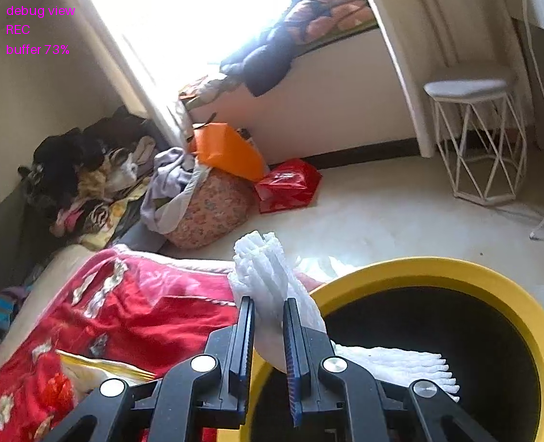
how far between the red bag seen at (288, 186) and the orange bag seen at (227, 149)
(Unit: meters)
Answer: About 0.37 m.
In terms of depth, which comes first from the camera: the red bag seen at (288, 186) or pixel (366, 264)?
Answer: Pixel (366, 264) is closer to the camera.
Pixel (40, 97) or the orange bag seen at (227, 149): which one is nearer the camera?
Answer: That's the orange bag seen at (227, 149).
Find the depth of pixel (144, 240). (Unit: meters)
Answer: Depth: 1.69 m.
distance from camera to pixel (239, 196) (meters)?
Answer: The camera is 1.63 m from pixel (239, 196).
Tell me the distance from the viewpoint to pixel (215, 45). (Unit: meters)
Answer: It's roughly 1.91 m from the lens.
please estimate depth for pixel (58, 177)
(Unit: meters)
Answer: Its depth is about 1.47 m.
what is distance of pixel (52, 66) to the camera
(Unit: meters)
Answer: 1.93 m, roughly.
